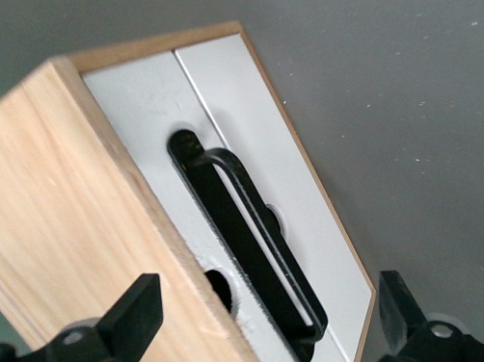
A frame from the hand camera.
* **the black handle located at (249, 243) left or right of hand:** Left
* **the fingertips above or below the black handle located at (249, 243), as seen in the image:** Below
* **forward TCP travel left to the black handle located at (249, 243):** 9 cm
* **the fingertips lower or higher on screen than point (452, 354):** Higher
